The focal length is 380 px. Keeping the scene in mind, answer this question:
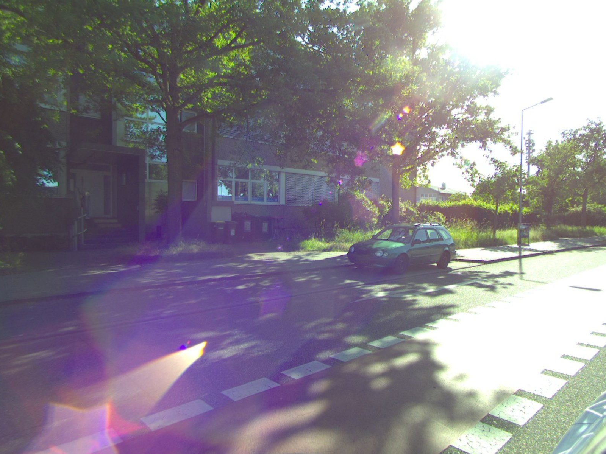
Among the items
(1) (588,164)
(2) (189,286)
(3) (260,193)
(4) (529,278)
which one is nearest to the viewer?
(2) (189,286)

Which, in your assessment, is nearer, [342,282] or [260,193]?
[342,282]

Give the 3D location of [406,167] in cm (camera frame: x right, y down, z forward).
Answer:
(558, -311, 2034)

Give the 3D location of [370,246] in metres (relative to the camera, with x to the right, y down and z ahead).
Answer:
(1.96, 0.53, 10.92)

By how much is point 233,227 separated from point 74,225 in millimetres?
7154

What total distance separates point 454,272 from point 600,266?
555cm

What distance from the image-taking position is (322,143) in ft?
42.5

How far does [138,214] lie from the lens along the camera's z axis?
15394 mm

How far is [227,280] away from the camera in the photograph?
882 centimetres

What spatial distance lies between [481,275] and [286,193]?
16.3m

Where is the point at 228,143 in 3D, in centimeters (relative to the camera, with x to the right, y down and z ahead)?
(-441, -473, 2208)

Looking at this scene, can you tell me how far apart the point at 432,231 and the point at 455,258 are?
2568 millimetres

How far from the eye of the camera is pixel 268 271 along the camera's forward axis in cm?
998

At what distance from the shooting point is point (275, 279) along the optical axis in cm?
922

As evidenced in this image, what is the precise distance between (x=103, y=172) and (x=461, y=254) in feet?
55.4

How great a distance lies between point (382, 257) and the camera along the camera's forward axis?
10525mm

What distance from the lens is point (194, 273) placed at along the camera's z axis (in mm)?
9212

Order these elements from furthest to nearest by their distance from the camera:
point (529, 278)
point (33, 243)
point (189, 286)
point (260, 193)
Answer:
1. point (260, 193)
2. point (33, 243)
3. point (529, 278)
4. point (189, 286)

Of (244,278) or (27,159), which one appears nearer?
(244,278)

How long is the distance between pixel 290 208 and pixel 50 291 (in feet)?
62.3

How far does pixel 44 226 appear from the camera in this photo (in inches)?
637

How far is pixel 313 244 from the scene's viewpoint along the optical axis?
1601cm

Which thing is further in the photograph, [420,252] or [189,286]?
[420,252]
